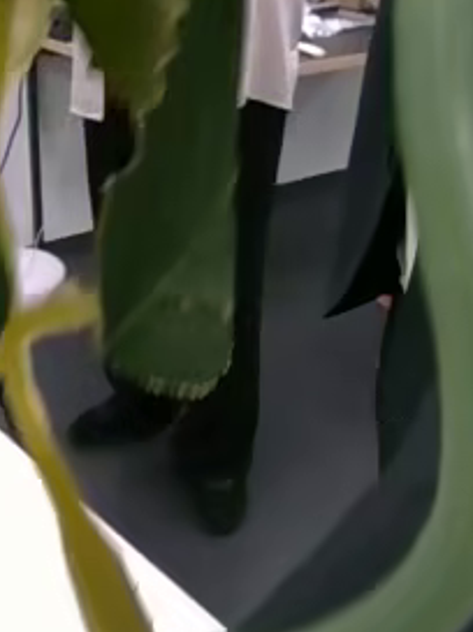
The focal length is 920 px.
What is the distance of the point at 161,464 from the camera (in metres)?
2.027

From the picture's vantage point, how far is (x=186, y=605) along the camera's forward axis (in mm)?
616

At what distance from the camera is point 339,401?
2.333 metres

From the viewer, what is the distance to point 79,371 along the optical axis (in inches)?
92.77

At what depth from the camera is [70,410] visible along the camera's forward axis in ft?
7.150

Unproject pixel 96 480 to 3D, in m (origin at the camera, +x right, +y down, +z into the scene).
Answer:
(-0.304, 0.355, 1.953)

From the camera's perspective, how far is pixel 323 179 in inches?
142.89

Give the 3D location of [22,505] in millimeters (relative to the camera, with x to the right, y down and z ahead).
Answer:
(-165, 147, 690)

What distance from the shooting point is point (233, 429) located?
1.794 metres

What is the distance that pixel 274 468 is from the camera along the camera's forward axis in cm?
205.9

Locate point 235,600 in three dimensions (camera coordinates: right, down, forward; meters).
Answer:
(-0.006, 0.522, 1.696)

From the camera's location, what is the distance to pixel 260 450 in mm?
2118
